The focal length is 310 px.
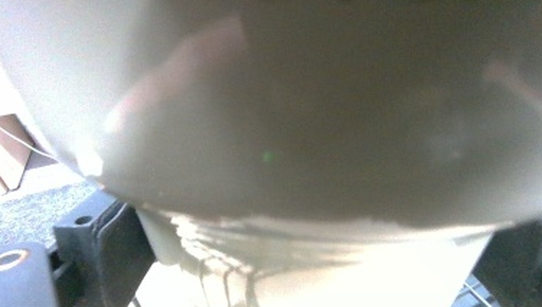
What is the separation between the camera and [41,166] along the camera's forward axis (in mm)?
1417

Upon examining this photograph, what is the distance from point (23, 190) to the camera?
50.91 inches

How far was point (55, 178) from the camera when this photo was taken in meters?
1.348

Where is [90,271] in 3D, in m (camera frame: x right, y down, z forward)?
(-0.039, 0.025, 0.068)

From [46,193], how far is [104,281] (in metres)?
1.492

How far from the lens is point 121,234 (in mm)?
73

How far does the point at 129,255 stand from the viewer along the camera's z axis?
7.6 cm

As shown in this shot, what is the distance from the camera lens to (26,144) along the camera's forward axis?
55.03 inches

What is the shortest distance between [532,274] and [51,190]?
5.084 feet

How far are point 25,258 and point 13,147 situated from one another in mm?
1637

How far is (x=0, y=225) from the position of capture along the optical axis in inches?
45.53

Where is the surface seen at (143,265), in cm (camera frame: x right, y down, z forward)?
(-3.3, 2.9, 8.3)

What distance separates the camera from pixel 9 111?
1.159 metres

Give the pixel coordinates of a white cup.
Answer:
[319,118]
